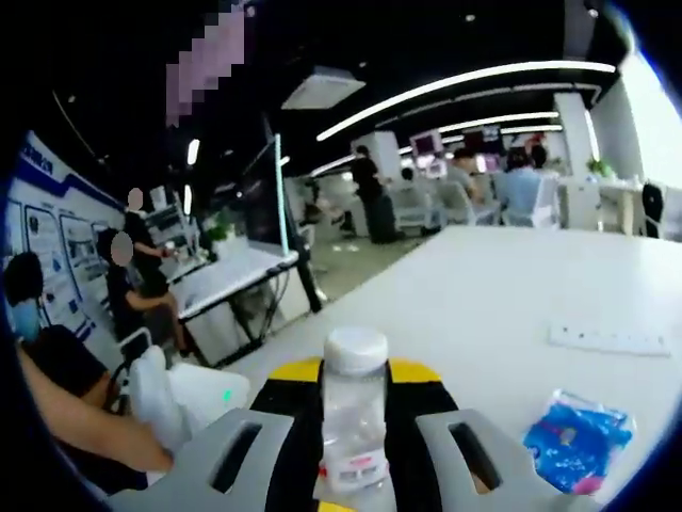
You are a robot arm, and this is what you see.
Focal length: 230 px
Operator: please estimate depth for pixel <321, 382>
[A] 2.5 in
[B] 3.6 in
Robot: [B]
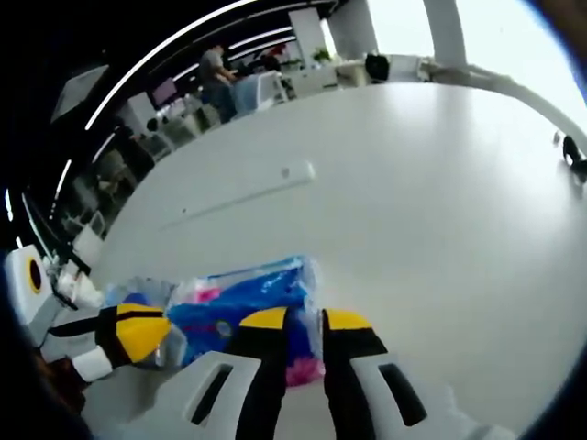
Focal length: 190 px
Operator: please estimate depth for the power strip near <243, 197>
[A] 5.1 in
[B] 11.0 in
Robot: [B]
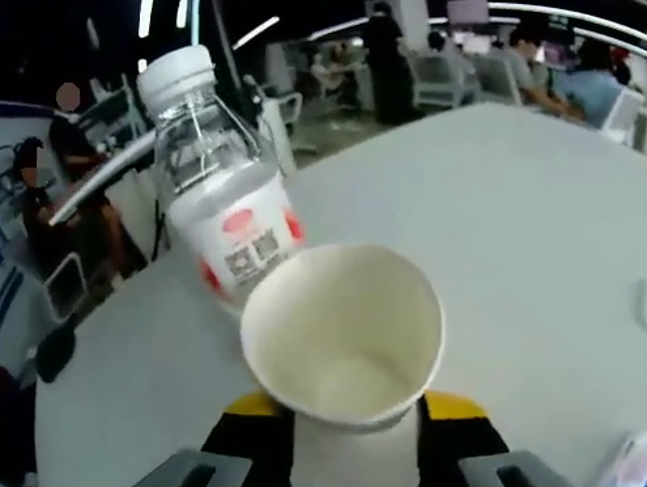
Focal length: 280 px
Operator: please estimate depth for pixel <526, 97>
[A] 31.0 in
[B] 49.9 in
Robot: [B]
